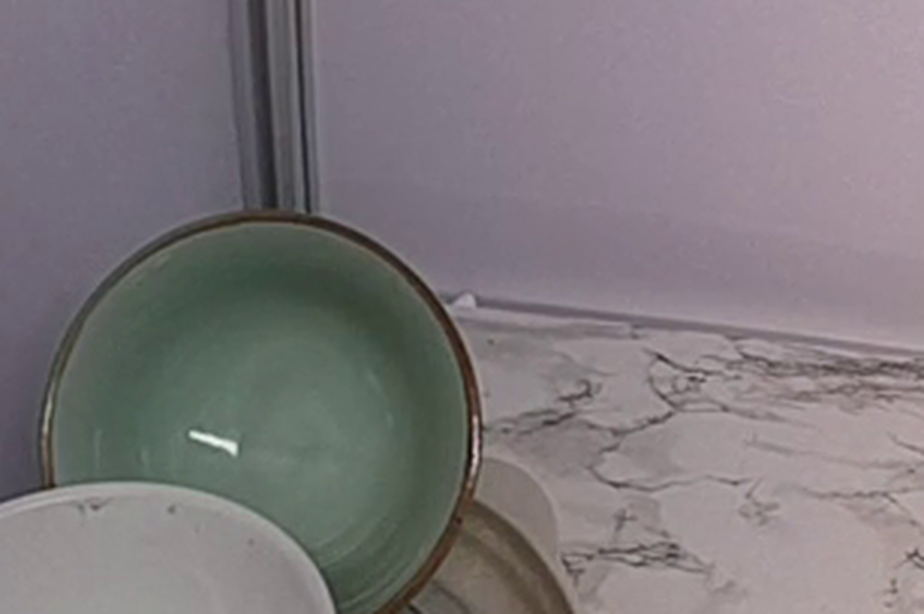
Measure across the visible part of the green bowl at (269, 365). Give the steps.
Physical span: about 11.6 cm
Edges: (90, 300), (468, 493)
Span in pixels = sqrt((468 - 90)^2 + (493 - 300)^2) = 424 px
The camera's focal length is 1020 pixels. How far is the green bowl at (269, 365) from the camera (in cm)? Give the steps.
Depth = focal length * physical span / span in pixels = 1020 * 11.6 / 424 = 27.9 cm
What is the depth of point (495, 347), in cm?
43.9
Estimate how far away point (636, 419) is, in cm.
39.1
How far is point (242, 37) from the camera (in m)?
0.438
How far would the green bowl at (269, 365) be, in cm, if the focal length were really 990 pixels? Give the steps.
Depth = focal length * physical span / span in pixels = 990 * 11.6 / 424 = 27.1 cm
